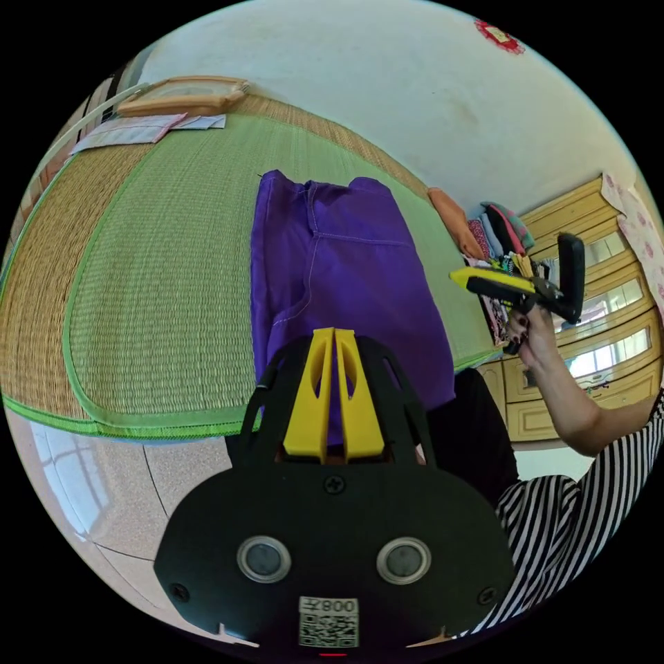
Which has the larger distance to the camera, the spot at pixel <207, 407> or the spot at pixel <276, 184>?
the spot at pixel <276, 184>

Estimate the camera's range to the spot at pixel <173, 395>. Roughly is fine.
214 millimetres or so.

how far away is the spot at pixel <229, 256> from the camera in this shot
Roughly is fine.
Roughly 318 millimetres from the viewpoint.

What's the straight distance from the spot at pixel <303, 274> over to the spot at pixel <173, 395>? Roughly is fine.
Approximately 300 millimetres.

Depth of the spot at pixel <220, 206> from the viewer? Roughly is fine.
It's roughly 329 millimetres from the lens.

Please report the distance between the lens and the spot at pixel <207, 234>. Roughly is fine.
Roughly 302 millimetres.

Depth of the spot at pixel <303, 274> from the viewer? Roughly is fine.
Its depth is about 354 millimetres.

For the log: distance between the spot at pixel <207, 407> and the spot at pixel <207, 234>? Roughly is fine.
Around 317 millimetres, point to point.

